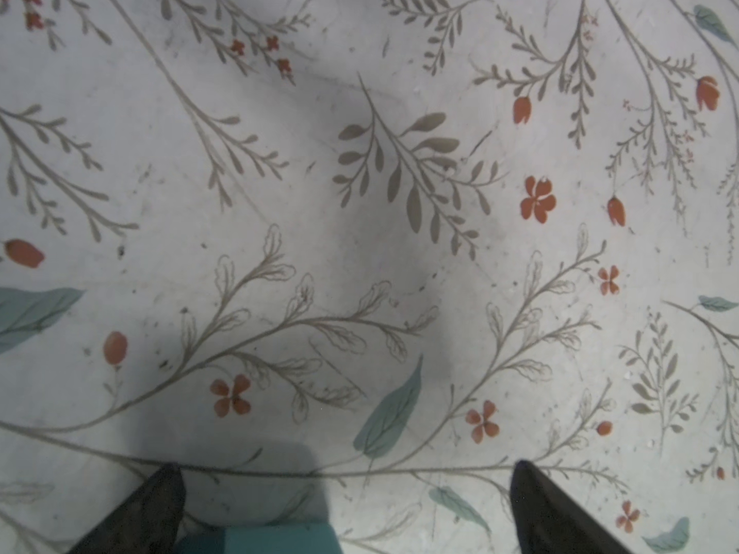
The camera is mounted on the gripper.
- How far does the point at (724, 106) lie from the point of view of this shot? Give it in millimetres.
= 171
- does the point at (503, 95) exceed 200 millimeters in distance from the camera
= No
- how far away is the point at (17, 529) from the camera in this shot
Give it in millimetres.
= 81
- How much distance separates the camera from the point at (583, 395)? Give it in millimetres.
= 143
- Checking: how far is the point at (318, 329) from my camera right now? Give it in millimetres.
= 108
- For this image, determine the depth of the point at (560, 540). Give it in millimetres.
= 75
